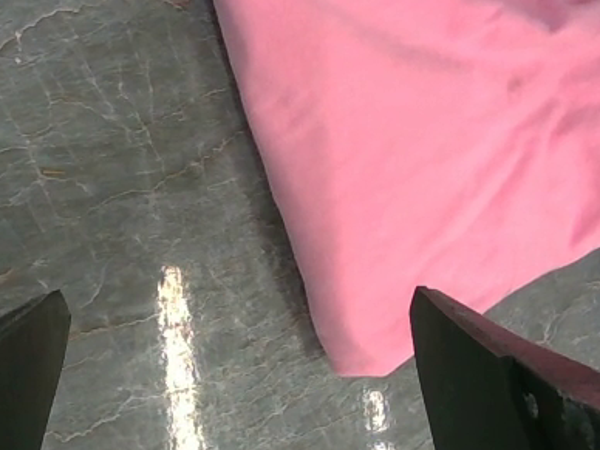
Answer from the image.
How far apart are the spot at pixel (113, 279) and the spot at pixel (75, 220) in real space, point to point? No need to be exact.
Answer:
0.03 m
Quick one: depth of the spot at pixel (470, 221)? No need to be exact.
Answer:
0.27 m
I want to know how far the spot at pixel (75, 220) is from the camera. No need to be exact.
Answer:
0.23 m
how far away is the spot at pixel (376, 271) from the camera in this shot
No need to be exact.
Answer:
0.25 m
What is the distance between the camera and the spot at pixel (161, 252)? No need to be exact.
Answer:
0.24 m
What's the as-the-crow-flies distance from the spot at pixel (470, 221) to the spot at pixel (310, 393)? No need to be exact.
Answer:
0.10 m
How far is the spot at pixel (376, 271) to the spot at pixel (161, 252)? No need to be exact.
Answer:
0.09 m
What's the camera's distance to the spot at pixel (113, 279)? No need to be exact.
Answer:
0.23 m
